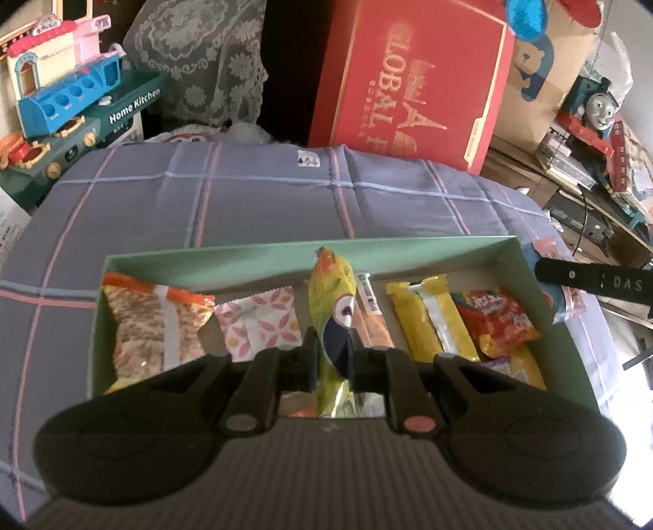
How far is the point at <511, 250> located from the yellow-green snack packet at <333, 310>? Answer in mm.
247
Say the depth of the yellow-green snack packet at <333, 310>. Answer in mm.
142
Work out whether the pink-patterned packet at <261, 322> or the point at <553, 188> is the more distant one.
point at <553, 188>
I need to know: is the green box at <286, 255> over 100 millimeters from the camera? Yes or no?
yes
In this picture, how far from the camera is the point at <469, 223>? Answer in mm.
376
